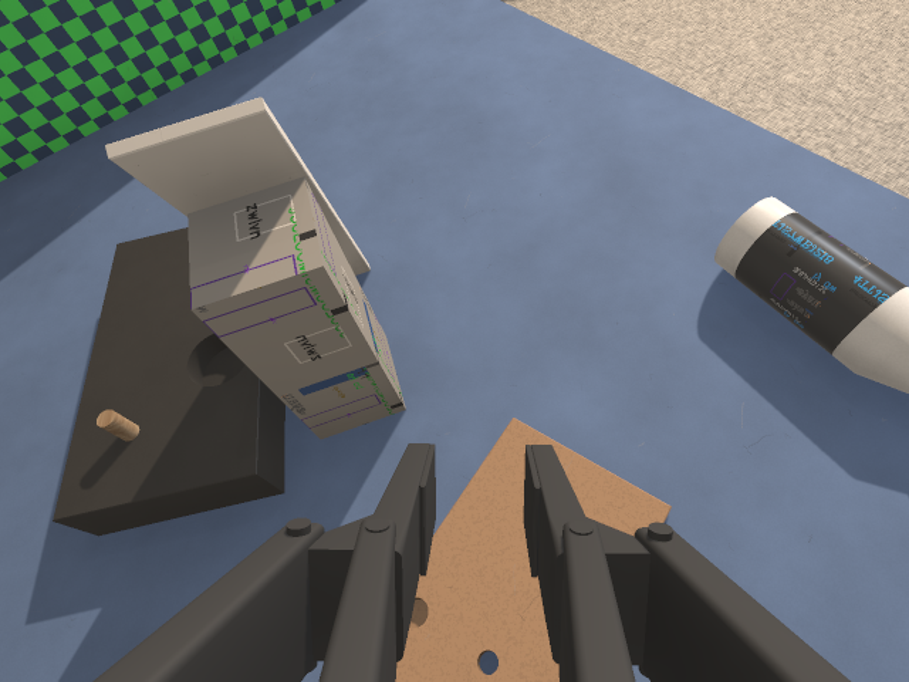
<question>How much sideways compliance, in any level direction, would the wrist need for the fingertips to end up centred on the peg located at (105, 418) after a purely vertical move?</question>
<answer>20 centimeters</answer>
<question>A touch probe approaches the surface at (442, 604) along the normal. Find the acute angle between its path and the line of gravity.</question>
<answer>0 degrees</answer>
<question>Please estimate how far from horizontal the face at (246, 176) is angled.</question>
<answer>66 degrees</answer>
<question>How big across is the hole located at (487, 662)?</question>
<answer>1 centimeter</answer>
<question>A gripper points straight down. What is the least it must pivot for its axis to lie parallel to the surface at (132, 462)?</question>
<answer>90 degrees</answer>
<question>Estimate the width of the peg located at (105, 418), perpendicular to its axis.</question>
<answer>1 centimeter</answer>
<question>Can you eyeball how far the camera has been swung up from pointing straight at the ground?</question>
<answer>33 degrees</answer>
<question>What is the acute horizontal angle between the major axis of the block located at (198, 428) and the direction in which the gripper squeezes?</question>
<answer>79 degrees</answer>
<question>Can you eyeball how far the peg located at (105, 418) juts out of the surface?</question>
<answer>2 centimeters</answer>
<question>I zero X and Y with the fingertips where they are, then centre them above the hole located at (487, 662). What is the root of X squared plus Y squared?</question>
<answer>4 centimeters</answer>
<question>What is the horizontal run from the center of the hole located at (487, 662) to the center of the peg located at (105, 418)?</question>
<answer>21 centimeters</answer>
